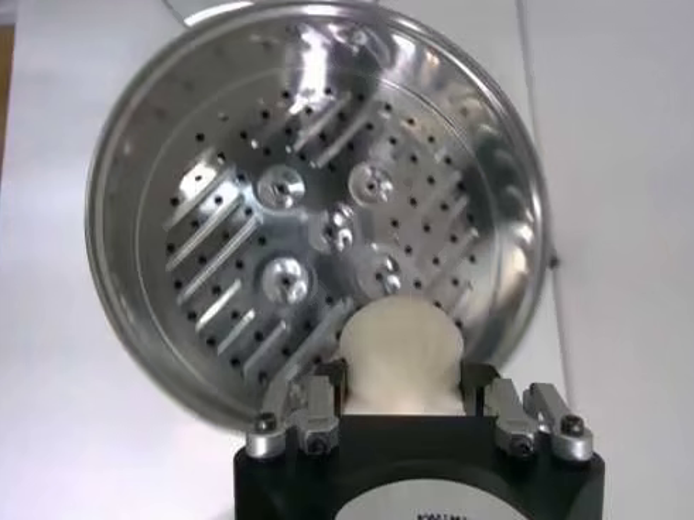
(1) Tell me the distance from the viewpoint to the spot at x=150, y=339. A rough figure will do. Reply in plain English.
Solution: About 0.30 m from the camera.
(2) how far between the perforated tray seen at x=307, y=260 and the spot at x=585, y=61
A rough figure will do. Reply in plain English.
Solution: Estimated: 0.50 m.
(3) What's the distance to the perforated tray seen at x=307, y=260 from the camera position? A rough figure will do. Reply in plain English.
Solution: I'd say 0.36 m.
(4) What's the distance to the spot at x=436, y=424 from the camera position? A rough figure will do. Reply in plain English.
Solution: About 0.16 m.
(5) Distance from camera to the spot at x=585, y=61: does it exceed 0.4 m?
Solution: yes
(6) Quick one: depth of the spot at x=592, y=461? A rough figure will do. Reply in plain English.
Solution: Approximately 0.14 m.
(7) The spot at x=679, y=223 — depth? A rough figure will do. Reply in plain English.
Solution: Roughly 0.56 m.
